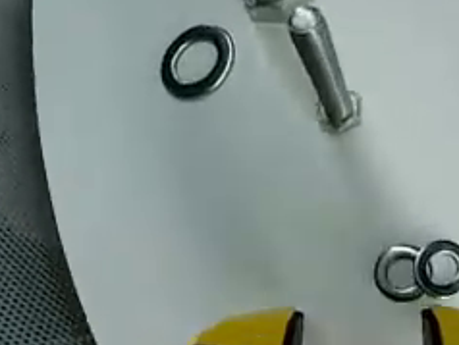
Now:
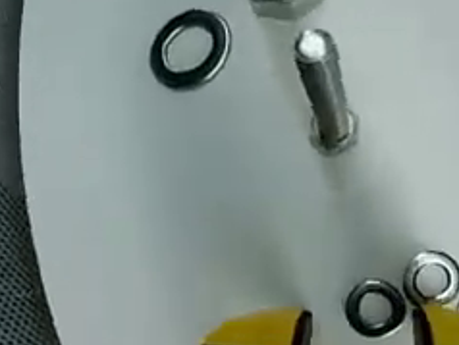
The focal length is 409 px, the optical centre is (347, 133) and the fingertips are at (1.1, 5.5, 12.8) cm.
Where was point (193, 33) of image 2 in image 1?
[199, 48]
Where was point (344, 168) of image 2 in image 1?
[352, 145]
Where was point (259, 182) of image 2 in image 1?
[274, 172]
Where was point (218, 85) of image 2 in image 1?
[227, 91]
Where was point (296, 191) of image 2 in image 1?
[308, 176]
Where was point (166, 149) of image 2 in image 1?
[184, 155]
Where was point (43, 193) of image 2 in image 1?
[74, 223]
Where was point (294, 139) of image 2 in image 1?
[302, 128]
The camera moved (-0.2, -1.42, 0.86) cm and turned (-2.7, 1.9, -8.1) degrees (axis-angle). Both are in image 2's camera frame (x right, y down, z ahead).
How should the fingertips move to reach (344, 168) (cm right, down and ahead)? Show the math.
Same point in image 1: (352, 145)
Lens distortion: small
Corrected for the turn = (352, 145) rotated by (2.7, -1.9, 8.1) degrees = (338, 125)
Shift in y = 125 − 168 = -43 px
Pixels from centre = 125 − 133 = -8 px
Depth = (focal length × move down − pixels from centre × move ahead) ÷ shift = (409 × (-1.42) − (-8) × 0.86) ÷ (-43) = (-580.78 − (-6.88)) ÷ (-43) = -573.9 ÷ (-43) = 13.3 cm
Right of the camera = (x − centre x) × depth ÷ focal length = (344 − 347) × 13.3 ÷ 409 = -0.1 cm
Down from the camera = (y − centre y) × depth ÷ focal length = (168 − 133) × 13.3 ÷ 409 = 1.1 cm
Offset = (right, down, depth) − fingertips = (-0.1, 1.1, 13.3) − (1.1, 5.5, 12.8) = (-1.2, -4.4, 0.5) cm
If I closed now, would that point be between the fingertips? no
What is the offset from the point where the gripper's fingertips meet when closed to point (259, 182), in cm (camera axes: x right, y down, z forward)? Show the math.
Same point in image 1: (274, 172)
Lens distortion: small
Corrected for the turn = (274, 172) rotated by (2.7, -1.9, 8.1) degrees = (257, 141)
Shift in y = 141 − 182 = -41 px
Pixels from centre = 141 − 133 = 8 px
Depth = (focal length × move down − pixels from centre × move ahead) ÷ shift = (409 × (-1.42) − 8 × 0.86) ÷ (-41) = (-580.78 − 6.88) ÷ (-41) = -587.66 ÷ (-41) = 14.3 cm
Right of the camera = (x − centre x) × depth ÷ focal length = (259 − 347) × 14.3 ÷ 409 = -3.1 cm
Down from the camera = (y − centre y) × depth ÷ focal length = (182 − 133) × 14.3 ÷ 409 = 1.7 cm
Offset = (right, down, depth) − fingertips = (-3.1, 1.7, 14.3) − (1.1, 5.5, 12.8) = (-4.2, -3.8, 1.5) cm
If I closed now, would that point be between the fingertips? no
